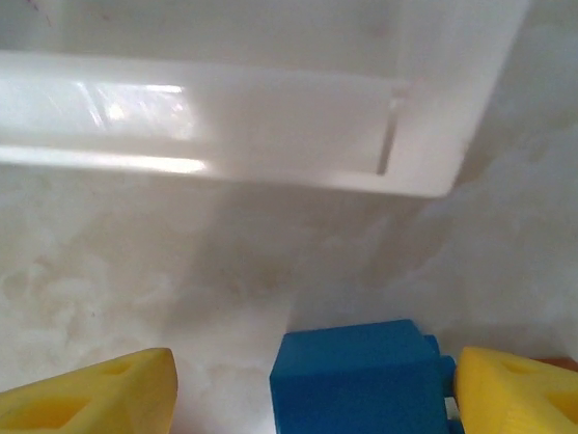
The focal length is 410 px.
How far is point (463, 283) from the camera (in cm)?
12.0
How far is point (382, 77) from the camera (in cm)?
11.9
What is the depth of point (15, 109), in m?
0.084
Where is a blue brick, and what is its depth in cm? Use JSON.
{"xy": [356, 391], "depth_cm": 9.1}
